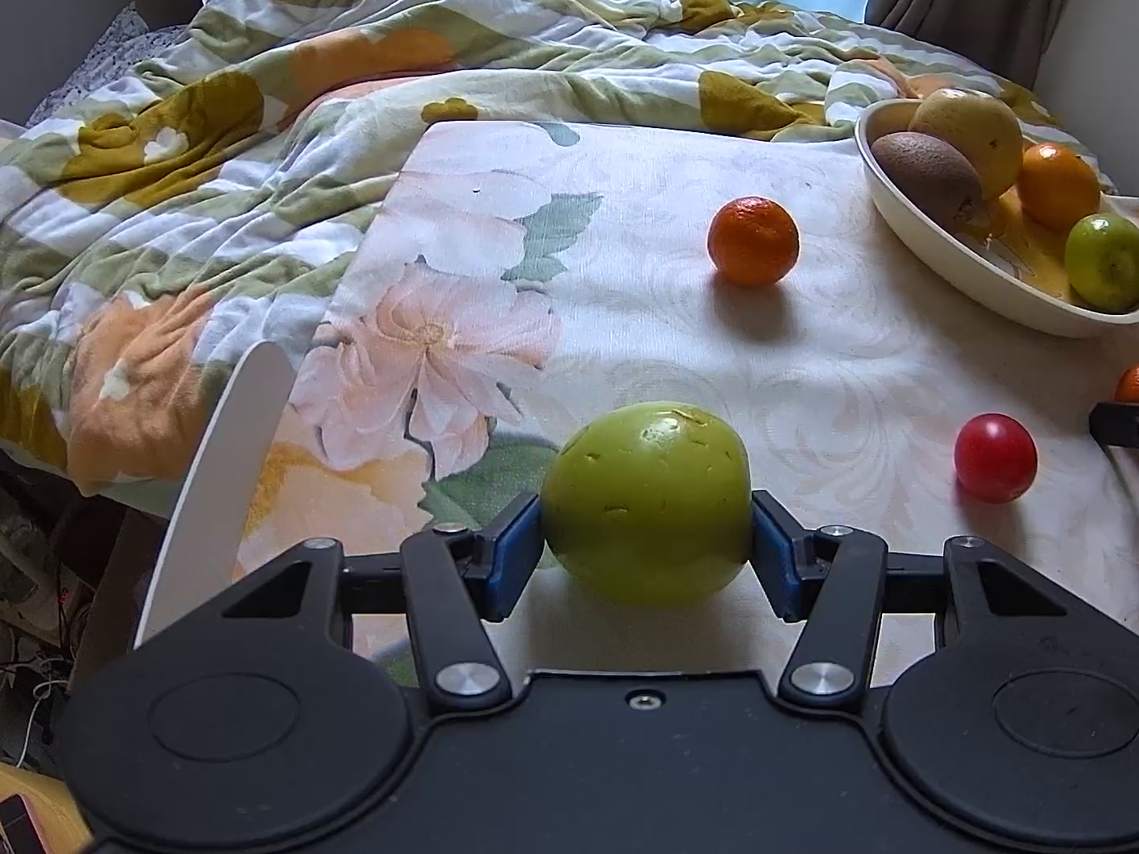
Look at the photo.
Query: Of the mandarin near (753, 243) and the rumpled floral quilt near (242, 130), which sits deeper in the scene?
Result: The rumpled floral quilt.
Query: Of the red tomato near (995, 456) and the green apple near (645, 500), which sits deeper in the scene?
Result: The red tomato.
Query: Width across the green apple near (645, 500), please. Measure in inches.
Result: 1.8 in.
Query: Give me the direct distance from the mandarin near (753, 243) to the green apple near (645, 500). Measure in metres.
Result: 0.136 m.
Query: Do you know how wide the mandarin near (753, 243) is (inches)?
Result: 1.5 in.
